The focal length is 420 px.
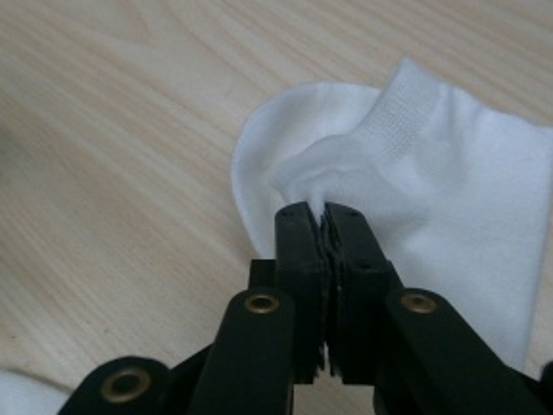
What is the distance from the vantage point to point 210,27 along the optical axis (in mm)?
167

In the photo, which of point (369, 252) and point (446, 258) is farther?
point (446, 258)

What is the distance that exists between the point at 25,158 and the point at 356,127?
0.379 ft

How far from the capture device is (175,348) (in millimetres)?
124

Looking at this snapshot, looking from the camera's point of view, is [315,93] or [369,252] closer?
[369,252]

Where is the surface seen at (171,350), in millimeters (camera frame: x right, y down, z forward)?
(-31, 43, 124)

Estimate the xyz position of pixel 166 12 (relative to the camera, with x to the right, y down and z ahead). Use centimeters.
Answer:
(-4.5, -7.9, 17.0)

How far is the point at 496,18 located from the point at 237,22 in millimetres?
103

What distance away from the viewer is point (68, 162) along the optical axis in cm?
14.7

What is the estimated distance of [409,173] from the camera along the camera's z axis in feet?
0.402

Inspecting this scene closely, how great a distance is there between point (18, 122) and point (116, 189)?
0.049m

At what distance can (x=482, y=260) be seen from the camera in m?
0.112

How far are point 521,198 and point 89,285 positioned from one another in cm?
13.3

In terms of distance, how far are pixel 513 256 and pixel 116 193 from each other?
124 mm

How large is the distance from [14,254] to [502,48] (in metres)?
0.190

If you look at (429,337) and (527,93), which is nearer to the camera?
(429,337)

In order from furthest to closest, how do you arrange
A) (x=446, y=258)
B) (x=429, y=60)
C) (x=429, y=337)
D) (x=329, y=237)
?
(x=429, y=60) → (x=446, y=258) → (x=329, y=237) → (x=429, y=337)

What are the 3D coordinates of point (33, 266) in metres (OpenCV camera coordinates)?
(-0.078, 0.019, 0.134)

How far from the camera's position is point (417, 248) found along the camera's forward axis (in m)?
0.114

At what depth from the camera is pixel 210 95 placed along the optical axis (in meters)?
0.155

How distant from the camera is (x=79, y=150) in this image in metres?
0.149

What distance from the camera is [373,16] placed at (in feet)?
0.546

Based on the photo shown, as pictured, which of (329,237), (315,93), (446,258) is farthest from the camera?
(315,93)
